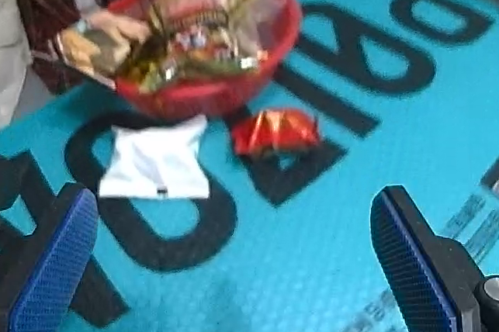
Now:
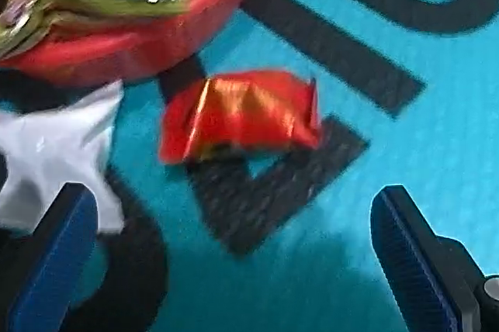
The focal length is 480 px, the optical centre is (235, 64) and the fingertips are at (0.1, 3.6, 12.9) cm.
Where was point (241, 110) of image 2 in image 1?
[279, 128]
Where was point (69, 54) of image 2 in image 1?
[188, 93]
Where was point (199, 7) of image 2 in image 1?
[258, 73]
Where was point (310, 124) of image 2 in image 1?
[316, 137]
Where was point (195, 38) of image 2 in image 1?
[248, 93]
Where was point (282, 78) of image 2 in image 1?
[300, 112]
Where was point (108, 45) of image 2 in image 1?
[210, 89]
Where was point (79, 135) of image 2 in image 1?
[184, 142]
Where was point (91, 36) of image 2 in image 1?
[200, 84]
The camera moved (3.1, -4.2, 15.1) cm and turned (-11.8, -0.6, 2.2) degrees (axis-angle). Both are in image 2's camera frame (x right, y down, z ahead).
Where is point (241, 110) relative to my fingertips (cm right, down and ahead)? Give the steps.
Same point in image 1: (279, 128)
Lens distortion: small
Corrected for the turn = (279, 128) rotated by (11.8, 0.6, -2.2) degrees = (284, 27)
Disparity in y = 27 - 110 = -83 px
Pixels from centre = 27 - 64 = -37 px
Depth = (focal length × move down - pixels from centre × move ahead) / disparity = (480 × (-4.2) - (-37) × 15.1) / (-83) = (-2016 - (-558.7)) / (-83) = -1457.3 / (-83) = 17.6 cm
Right of the camera = (x - centre x) × depth / focal length = (241 - 235) × 17.6 / 480 = 0.2 cm
Down from the camera = (y - centre y) × depth / focal length = (110 - 64) × 17.6 / 480 = 1.7 cm
From the fingertips = (right, down, depth) - fingertips = (0.2, 1.7, 17.6) - (0.1, 3.6, 12.9) = (0.1, -1.9, 4.7) cm
Would closing now pinch that exact spot? no
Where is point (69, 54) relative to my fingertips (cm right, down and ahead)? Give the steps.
Same point in image 1: (188, 93)
Lens distortion: small
Corrected for the turn = (188, 93) rotated by (11.8, 0.6, -2.2) degrees = (192, -5)
Disparity in x = 192 - 69 = 123 px
Pixels from centre = 192 - 235 = -43 px
Depth = (focal length × move right - pixels from centre × move ahead) / disparity = (480 × 3.1 - (-43) × 15.1) / 123 = (1488 - (-649.3)) / 123 = 2137.3 / 123 = 17.4 cm
Right of the camera ≈ -6.3 cm
Down from the camera ≈ -0.4 cm
From the fingertips = (right, down, depth) - fingertips = (-6.3, -0.4, 17.4) - (0.1, 3.6, 12.9) = (-6.4, -4.0, 4.5) cm
Would closing now pinch that exact spot? no
